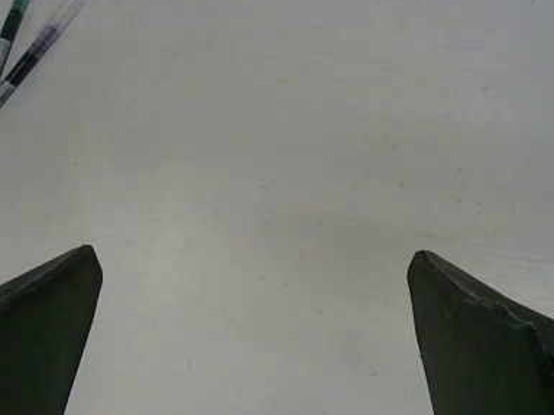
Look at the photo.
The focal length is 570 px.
What is the depth value of point (384, 262)?
1) 73 millimeters
2) 147 millimeters
3) 591 millimeters
4) 295 millimeters
4
How far is point (470, 314) from where the picture was taken?
1) 206 millimeters
2) 105 millimeters
3) 402 millimeters
2
How far is point (470, 314) located from point (358, 152)?
1) 48 millimeters
2) 79 millimeters
3) 218 millimeters
4) 132 millimeters
3
Estimate depth: point (343, 91).
1) 332 millimeters
2) 562 millimeters
1
Estimate the distance between the camera and point (358, 152).
1) 317 millimeters
2) 484 millimeters
1
